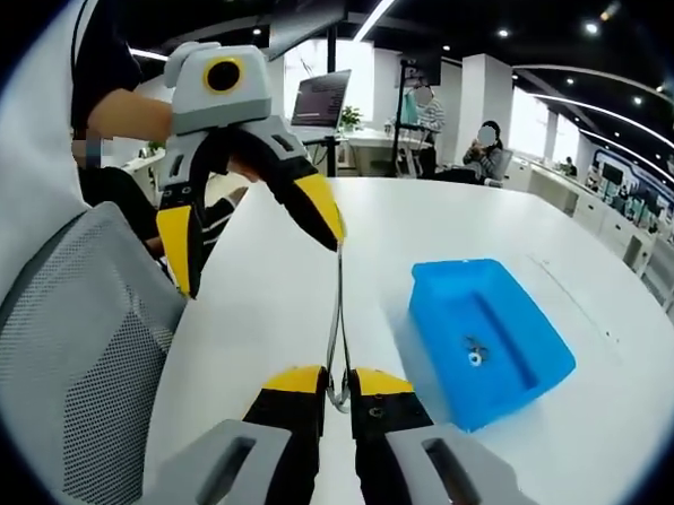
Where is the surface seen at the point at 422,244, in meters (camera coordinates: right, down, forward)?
(0.139, -0.014, 0.372)

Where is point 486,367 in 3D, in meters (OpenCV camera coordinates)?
(0.143, 0.109, 0.176)

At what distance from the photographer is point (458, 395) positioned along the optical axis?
0.141 m

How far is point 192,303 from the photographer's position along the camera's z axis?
0.245m

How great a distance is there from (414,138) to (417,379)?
88.53 inches

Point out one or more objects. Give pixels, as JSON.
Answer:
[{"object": "tweezers", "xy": [339, 311]}]

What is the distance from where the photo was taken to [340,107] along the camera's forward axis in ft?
2.234

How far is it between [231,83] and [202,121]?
0.034 meters

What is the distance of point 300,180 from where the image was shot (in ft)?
0.436

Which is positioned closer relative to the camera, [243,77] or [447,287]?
[243,77]

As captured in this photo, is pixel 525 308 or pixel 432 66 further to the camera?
pixel 432 66

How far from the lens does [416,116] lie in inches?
60.73

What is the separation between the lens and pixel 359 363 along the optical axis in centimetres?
19.4

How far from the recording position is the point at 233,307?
24.5 cm

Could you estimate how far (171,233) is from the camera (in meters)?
0.097

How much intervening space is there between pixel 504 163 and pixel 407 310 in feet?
7.373

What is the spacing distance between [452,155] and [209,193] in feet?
14.183

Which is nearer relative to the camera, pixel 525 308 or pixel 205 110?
pixel 205 110
